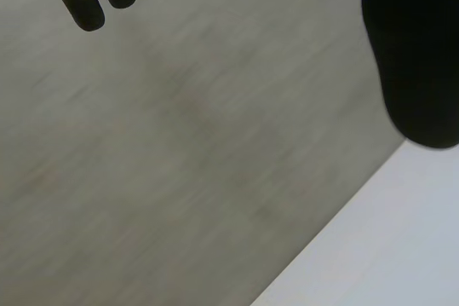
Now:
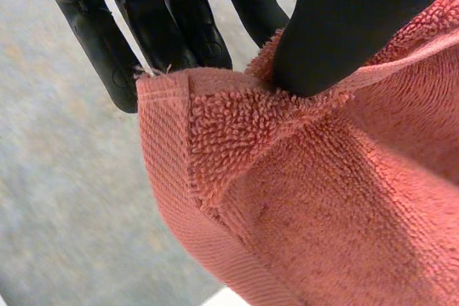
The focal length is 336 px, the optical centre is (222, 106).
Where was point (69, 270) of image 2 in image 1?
out of view
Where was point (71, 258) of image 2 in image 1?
out of view
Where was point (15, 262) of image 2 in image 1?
out of view
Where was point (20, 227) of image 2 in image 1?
out of view
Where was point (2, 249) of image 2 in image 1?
out of view
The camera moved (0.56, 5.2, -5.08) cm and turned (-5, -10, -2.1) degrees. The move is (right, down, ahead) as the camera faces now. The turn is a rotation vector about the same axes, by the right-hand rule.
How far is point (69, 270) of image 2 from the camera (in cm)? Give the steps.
In image 1: out of view, so can't triangulate
Depth by eye ≈ 59.3 cm
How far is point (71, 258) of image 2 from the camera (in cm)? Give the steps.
In image 1: out of view, so can't triangulate
Depth by eye ≈ 59.5 cm
